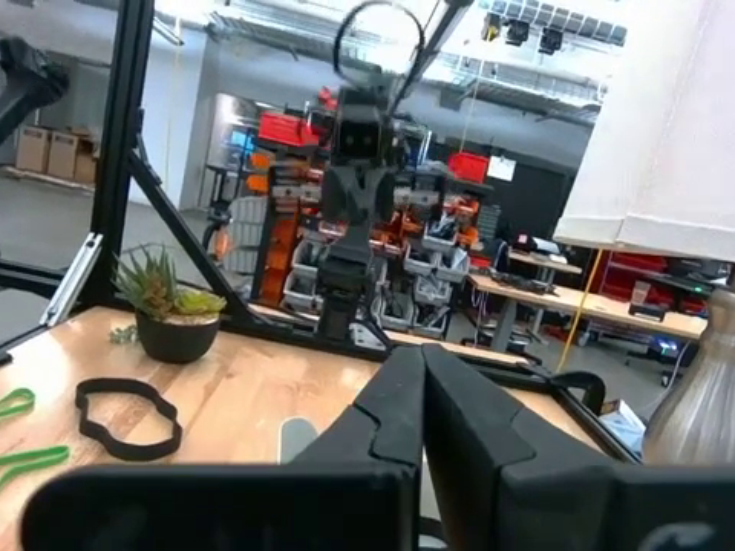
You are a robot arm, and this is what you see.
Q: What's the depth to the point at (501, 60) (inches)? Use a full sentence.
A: The range from the camera to the point at (501, 60) is 181.2 inches.
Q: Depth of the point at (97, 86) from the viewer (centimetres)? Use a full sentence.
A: The estimated depth of the point at (97, 86) from the camera is 462.8 centimetres.
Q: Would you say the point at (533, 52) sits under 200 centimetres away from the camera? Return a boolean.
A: false
